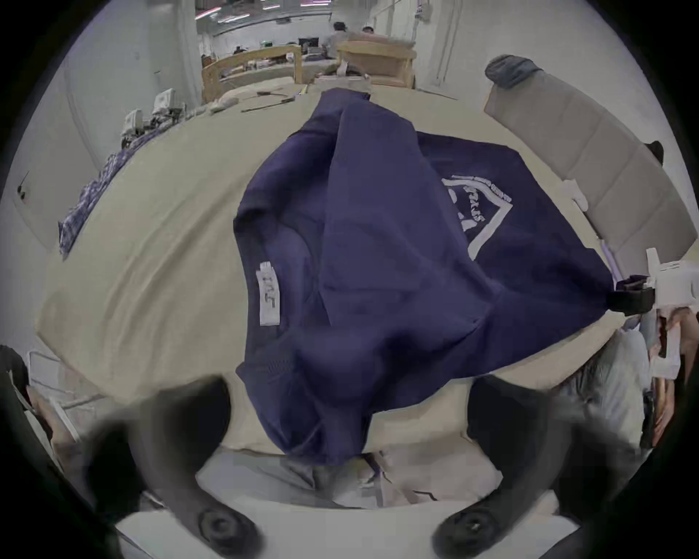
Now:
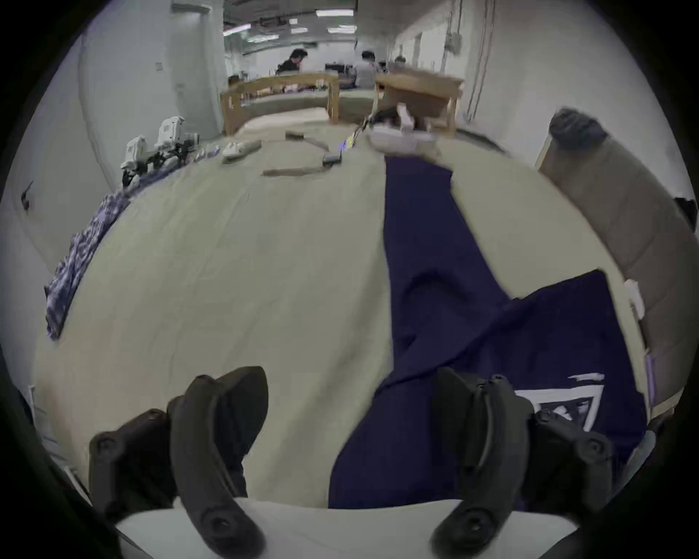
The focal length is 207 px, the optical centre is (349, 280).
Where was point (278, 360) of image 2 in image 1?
[245, 158]
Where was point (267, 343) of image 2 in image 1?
[241, 155]
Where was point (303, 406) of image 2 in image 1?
[255, 167]
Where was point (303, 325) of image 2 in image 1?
[260, 147]
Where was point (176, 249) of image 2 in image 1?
[185, 149]
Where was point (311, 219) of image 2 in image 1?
[271, 120]
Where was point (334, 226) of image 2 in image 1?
[284, 120]
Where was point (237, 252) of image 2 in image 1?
[227, 137]
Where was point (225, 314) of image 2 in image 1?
[219, 154]
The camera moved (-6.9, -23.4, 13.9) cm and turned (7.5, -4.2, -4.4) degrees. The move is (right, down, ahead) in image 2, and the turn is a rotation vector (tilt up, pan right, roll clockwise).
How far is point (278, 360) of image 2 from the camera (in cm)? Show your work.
In image 1: (245, 158)
Lens distortion: too large to triangulate
Depth by eye ≈ 15.9 cm
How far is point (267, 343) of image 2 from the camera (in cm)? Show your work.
In image 1: (241, 155)
Lens distortion: too large to triangulate
Depth by eye ≈ 16.7 cm
